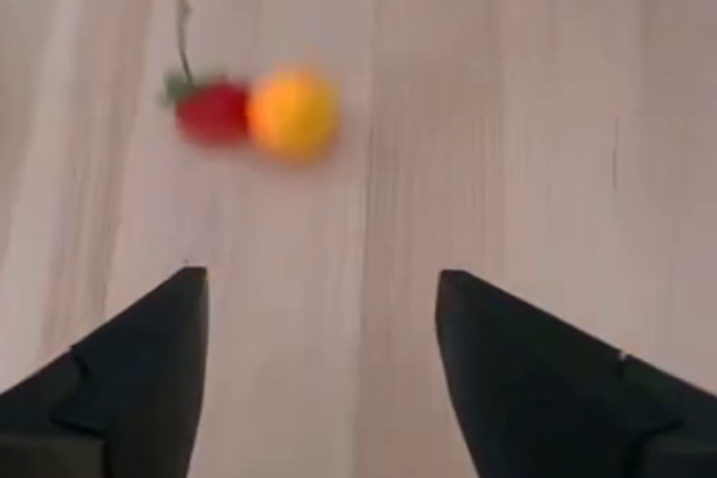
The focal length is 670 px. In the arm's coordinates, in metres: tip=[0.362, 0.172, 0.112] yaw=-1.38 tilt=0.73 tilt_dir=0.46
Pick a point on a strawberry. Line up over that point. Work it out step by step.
Strawberry: at (209, 99)
Going straight down, the gripper lands at: (381, 361)
Gap right in the picture ≈ -0.057 m
Gap up in the picture ≈ 0.092 m
Picture right, in the arm's axes = (cos(yaw), sin(yaw)) = (cos(-1.38), sin(-1.38)) = (0.190, -0.982)
Picture up, in the arm's axes = (-sin(yaw), cos(yaw)) = (0.982, 0.190)
Move = gap right × picture right + gap up × picture up = -0.057 × (0.190, -0.982) + 0.092 × (0.982, 0.190) = (0.080, 0.073) m
New position = tip + move = (0.362, 0.172) + (0.080, 0.073) = (0.442, 0.245) m
Distance to move = √(0.080² + 0.073²) = 0.108 m
Lined up to begin with (within 0.02 m)? 0.108 ≥ 0.02, so no
